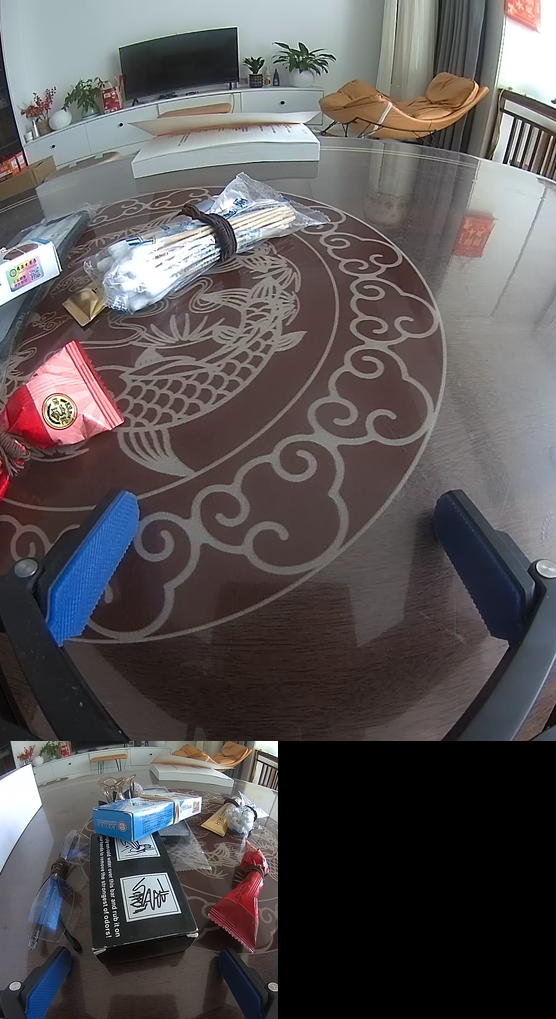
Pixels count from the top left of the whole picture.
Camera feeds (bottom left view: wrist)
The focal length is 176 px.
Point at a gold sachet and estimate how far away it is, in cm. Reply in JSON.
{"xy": [216, 824], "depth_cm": 21.0}
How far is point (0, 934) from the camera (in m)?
0.12
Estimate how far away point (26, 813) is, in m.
0.23
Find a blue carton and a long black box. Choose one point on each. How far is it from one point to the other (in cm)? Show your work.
Blue carton: at (145, 818), depth ≈ 11.8 cm
Long black box: at (140, 895), depth ≈ 10.1 cm
Offset across the image ≈ 5.6 cm
Depth offset = 11.8 - 10.1 = 1.7 cm
Total distance = √(offset across the image² + depth offset²) = √(5.6² + 1.7²) = 5.9 cm
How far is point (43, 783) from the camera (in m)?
2.00
